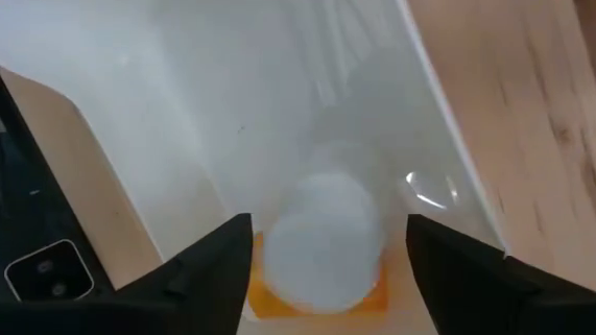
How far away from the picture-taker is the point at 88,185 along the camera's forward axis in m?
0.244

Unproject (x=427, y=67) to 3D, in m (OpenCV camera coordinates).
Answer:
(0.059, -0.046, 0.153)

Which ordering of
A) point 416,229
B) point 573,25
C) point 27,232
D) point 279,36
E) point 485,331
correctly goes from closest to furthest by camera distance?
1. point 485,331
2. point 416,229
3. point 573,25
4. point 279,36
5. point 27,232

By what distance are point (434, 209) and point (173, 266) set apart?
0.440ft

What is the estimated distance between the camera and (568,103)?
5.51 inches

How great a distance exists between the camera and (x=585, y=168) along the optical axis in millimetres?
144

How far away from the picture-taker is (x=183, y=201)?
0.195 m

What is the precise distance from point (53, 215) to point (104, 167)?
5.9 centimetres

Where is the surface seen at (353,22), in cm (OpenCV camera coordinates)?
(2.6, -6.8, 15.7)

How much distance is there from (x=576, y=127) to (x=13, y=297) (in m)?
0.321

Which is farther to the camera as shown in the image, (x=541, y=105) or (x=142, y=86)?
(x=142, y=86)

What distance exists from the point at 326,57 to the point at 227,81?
5.7 cm

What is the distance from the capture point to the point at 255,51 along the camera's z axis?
0.578 feet

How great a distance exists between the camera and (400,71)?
0.156 m

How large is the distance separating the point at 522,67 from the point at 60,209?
30.4 centimetres

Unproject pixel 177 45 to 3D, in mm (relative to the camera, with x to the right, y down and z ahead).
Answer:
(-67, -68, 188)

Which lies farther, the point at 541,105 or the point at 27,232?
the point at 27,232

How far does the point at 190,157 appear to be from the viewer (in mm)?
198

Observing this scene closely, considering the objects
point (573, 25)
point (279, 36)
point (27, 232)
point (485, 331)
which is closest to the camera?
point (485, 331)

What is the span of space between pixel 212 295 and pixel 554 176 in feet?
0.511

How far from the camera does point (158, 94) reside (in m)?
0.191

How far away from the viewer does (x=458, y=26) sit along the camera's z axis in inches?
5.72

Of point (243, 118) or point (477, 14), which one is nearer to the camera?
point (477, 14)
